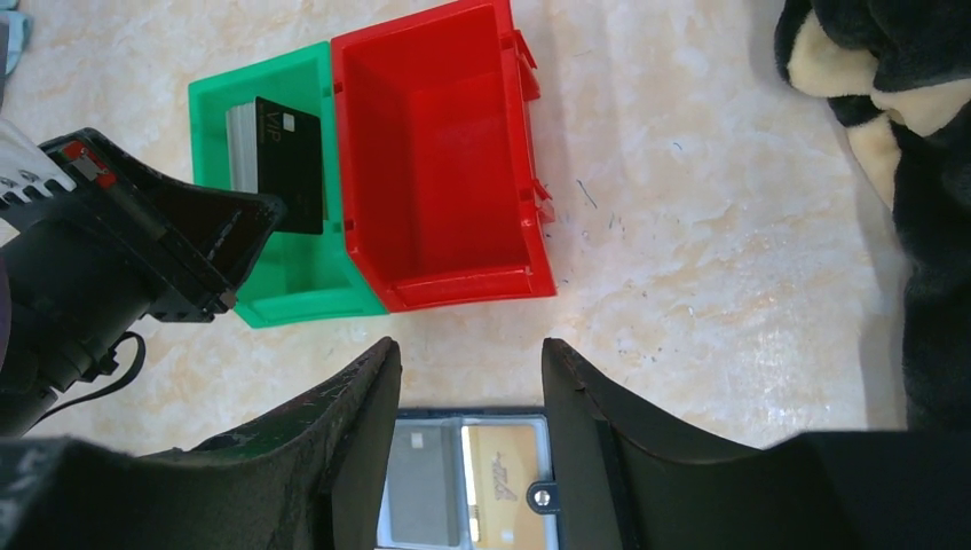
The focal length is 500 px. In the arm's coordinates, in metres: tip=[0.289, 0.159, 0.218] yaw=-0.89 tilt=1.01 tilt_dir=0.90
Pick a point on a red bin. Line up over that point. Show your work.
Red bin: at (436, 85)
Spot straight below the gripper: (571, 337)
Error right in the picture ≈ -0.095 m
Error up in the picture ≈ 0.188 m
Picture right, in the arm's axes = (cos(yaw), sin(yaw)) = (cos(-0.89), sin(-0.89)) = (0.629, -0.777)
Picture up, in the arm's axes = (-sin(yaw), cos(yaw)) = (0.777, 0.629)
Move = error right * picture right + error up * picture up = -0.095 * (0.629, -0.777) + 0.188 * (0.777, 0.629) = (0.086, 0.192) m
Goal = tip + move = (0.289, 0.159) + (0.086, 0.192) = (0.375, 0.351) m
Distance to move = sqrt(0.086^2 + 0.192^2) = 0.210 m
Lined up already (within 0.02 m)? 0.210 >= 0.02, so no
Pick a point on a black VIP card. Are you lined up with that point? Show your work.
Black VIP card: at (287, 126)
Spot straight below the gripper: (571, 337)
Error right in the picture ≈ -0.207 m
Error up in the picture ≈ 0.160 m
Picture right, in the arm's axes = (cos(yaw), sin(yaw)) = (cos(-0.89), sin(-0.89)) = (0.629, -0.777)
Picture up, in the arm's axes = (-sin(yaw), cos(yaw)) = (0.777, 0.629)
Move = error right * picture right + error up * picture up = -0.207 * (0.629, -0.777) + 0.160 * (0.777, 0.629) = (-0.006, 0.261) m
Goal = tip + move = (0.289, 0.159) + (-0.006, 0.261) = (0.283, 0.420) m
Distance to move = sqrt((-0.006)^2 + 0.261^2) = 0.261 m
Lined up (within 0.02 m)? 0.261 >= 0.02, so no
